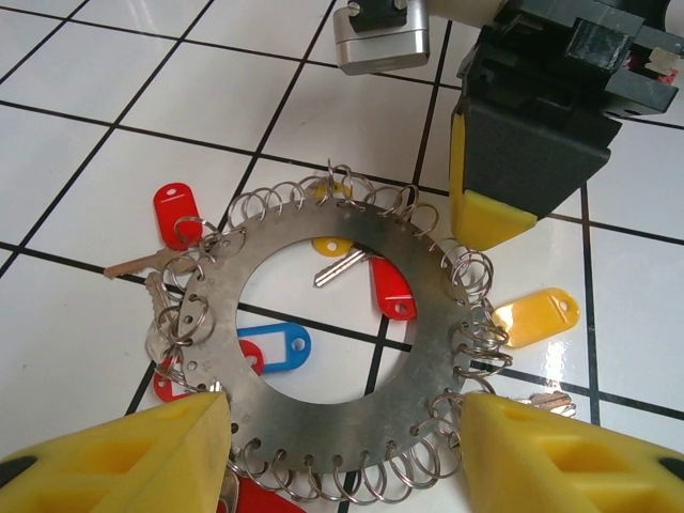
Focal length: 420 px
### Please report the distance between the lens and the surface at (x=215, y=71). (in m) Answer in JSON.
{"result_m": 0.308}

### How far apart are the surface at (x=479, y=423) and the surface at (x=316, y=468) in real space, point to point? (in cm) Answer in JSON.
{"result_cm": 10.7}

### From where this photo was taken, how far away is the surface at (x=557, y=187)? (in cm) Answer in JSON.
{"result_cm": 17.1}

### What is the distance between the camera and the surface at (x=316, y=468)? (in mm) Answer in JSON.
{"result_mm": 169}

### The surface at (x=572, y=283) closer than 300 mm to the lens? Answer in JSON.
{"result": true}

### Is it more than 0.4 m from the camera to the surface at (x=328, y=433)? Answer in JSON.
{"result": false}

